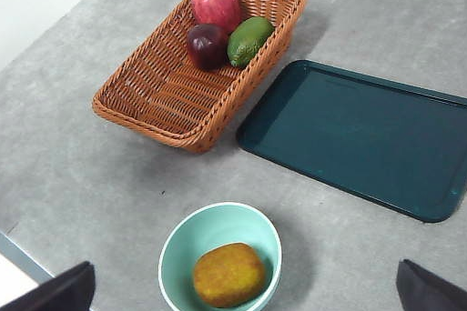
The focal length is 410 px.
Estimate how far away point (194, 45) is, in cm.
56.1
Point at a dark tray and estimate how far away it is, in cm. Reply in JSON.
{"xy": [366, 135], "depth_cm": 47.8}
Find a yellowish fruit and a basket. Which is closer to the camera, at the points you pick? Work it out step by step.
Yellowish fruit: at (230, 275), depth ≈ 38.3 cm
Basket: at (157, 95), depth ≈ 60.0 cm
Comparison: 38.3 < 60.0
Closer: yellowish fruit
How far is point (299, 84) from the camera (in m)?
0.55
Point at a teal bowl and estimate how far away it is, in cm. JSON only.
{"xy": [176, 259], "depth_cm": 41.3}
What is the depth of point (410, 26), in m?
0.56
